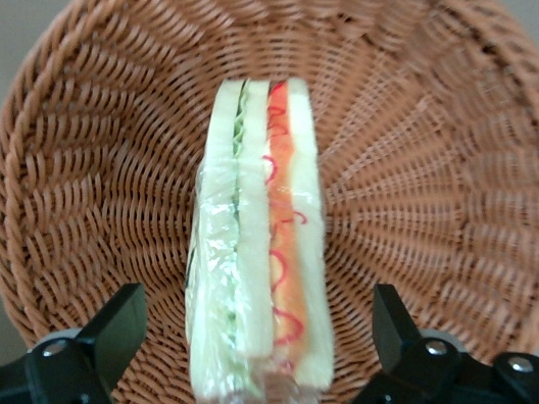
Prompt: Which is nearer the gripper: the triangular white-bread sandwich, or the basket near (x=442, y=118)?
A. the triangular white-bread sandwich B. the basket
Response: A. the triangular white-bread sandwich

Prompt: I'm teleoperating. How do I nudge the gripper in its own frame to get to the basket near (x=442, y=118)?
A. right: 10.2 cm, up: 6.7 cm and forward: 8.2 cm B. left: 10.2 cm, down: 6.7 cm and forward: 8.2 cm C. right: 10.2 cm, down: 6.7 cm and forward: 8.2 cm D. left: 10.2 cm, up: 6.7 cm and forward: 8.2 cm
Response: A. right: 10.2 cm, up: 6.7 cm and forward: 8.2 cm

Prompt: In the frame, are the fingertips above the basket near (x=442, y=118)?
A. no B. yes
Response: A. no

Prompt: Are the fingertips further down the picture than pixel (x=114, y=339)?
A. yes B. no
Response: B. no

